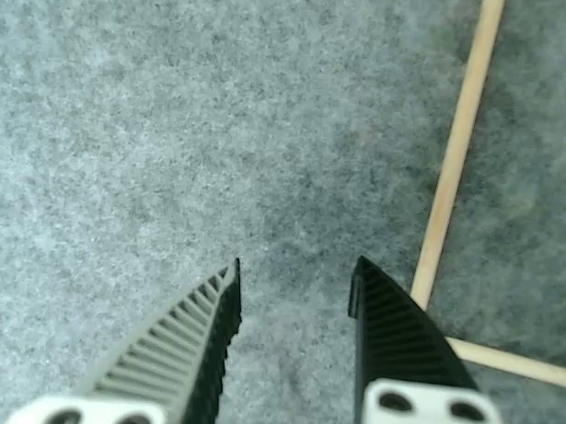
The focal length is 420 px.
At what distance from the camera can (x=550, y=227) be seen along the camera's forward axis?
4.62 inches

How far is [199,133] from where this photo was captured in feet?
0.395

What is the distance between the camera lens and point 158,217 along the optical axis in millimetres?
126

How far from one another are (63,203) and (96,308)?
1.37 inches

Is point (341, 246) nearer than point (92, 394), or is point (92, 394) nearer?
point (92, 394)

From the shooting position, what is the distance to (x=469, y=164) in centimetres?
11.6

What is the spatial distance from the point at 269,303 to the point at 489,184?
7.1 cm

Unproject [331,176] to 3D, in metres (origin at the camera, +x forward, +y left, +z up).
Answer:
(0.120, -0.014, 0.010)

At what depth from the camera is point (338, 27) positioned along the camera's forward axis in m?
0.112

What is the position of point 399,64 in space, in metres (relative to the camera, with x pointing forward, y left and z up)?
(0.113, -0.031, 0.039)

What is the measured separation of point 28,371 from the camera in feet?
0.460

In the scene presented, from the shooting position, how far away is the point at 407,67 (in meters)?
0.113

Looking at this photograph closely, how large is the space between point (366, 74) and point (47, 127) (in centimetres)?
9.5

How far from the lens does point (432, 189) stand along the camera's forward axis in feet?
0.388

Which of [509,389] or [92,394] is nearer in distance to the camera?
[92,394]

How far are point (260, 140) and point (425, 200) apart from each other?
0.050 m

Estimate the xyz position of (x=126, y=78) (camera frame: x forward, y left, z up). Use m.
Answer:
(0.120, 0.045, 0.038)

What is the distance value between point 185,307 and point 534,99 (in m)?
0.104

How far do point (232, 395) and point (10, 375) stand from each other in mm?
77

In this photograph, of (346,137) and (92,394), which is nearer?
(92,394)

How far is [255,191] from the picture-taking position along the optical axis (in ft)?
0.400
